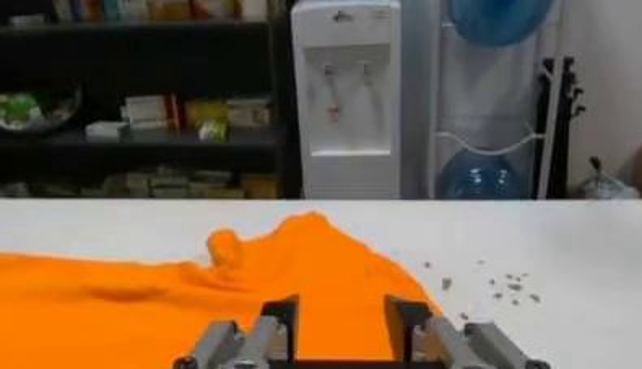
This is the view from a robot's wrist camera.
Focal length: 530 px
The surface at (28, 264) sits 0.502 meters from the camera.
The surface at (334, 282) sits 0.451 meters from the camera.
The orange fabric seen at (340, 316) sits 0.413 meters from the camera.
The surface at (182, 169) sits 2.032 meters from the camera.
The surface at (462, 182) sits 1.670 meters from the camera.
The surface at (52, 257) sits 0.514 meters from the camera.
